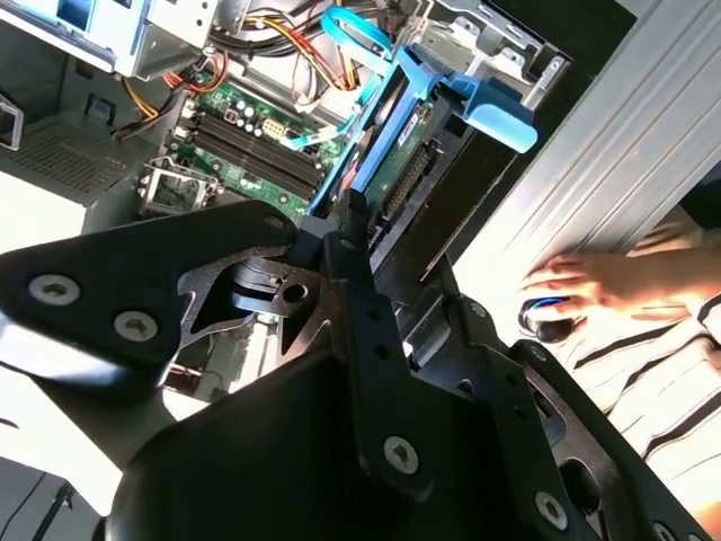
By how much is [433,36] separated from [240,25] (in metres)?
0.163

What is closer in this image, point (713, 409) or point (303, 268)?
point (303, 268)

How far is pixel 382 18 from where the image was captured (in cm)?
35.9

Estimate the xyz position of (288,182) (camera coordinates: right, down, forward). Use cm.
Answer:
(-7.2, -8.8, 45.6)

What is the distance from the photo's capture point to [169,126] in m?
0.437

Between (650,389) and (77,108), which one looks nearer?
(77,108)

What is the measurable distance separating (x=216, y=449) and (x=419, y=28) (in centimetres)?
30.6

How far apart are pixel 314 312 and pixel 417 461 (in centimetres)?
4.7

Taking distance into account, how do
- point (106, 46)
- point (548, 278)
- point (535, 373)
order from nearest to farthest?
point (535, 373), point (106, 46), point (548, 278)

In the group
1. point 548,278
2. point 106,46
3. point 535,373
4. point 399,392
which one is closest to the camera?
point 399,392

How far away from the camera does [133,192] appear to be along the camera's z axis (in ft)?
1.412

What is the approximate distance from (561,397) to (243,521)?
82 millimetres

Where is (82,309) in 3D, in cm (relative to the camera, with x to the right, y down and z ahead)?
(-4.2, 0.6, 6.7)

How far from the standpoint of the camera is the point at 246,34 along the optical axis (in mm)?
364

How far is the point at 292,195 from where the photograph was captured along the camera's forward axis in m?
0.468

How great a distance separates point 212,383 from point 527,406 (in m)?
0.394

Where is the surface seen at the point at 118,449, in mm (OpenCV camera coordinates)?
(-34, 25, 62)

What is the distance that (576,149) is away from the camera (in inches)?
18.60

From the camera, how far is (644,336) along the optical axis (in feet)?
1.776

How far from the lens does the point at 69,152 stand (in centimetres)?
36.5

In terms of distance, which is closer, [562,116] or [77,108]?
[562,116]

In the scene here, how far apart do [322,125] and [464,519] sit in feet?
1.381

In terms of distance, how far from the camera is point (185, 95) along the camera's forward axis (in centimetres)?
41.2
